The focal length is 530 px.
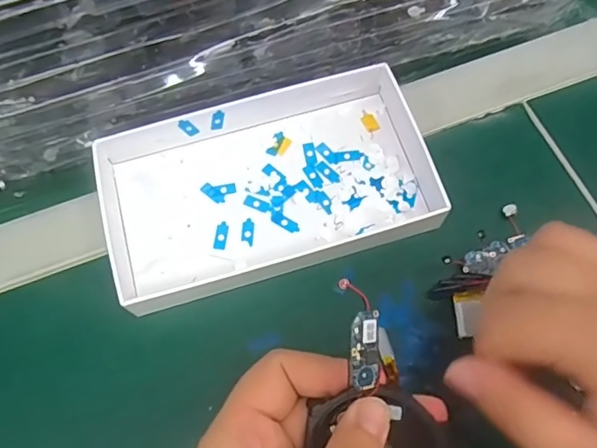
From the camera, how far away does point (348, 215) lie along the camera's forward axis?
11.74 inches

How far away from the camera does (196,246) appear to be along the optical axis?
0.294 meters

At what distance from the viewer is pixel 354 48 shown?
1.046 ft

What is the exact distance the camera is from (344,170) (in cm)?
30.8

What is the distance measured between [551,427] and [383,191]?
0.157m

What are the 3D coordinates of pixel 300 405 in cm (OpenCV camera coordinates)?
(0.1, 7.0, 20.5)

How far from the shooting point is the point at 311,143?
31.6cm

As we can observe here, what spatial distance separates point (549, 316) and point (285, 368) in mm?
96

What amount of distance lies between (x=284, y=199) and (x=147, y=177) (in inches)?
3.24

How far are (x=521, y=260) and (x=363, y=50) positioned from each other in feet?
0.568

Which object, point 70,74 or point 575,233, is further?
point 70,74

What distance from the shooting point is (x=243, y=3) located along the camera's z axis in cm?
27.3

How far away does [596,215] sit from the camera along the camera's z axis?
0.968ft

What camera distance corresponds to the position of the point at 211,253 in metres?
0.292

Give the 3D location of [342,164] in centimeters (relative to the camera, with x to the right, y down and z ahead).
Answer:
(2.6, -3.5, 31.0)

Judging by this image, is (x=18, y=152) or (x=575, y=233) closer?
(x=575, y=233)

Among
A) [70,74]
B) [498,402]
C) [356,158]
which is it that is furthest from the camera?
[356,158]

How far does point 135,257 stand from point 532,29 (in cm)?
28.8

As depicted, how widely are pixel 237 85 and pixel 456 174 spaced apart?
14.1 centimetres

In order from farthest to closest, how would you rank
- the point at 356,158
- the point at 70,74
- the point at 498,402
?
the point at 356,158 > the point at 70,74 > the point at 498,402

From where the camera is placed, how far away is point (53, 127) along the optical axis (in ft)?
0.980

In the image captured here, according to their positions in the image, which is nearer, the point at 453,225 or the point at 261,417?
the point at 261,417

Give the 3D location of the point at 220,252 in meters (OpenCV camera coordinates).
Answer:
(-0.043, 0.016, 0.292)
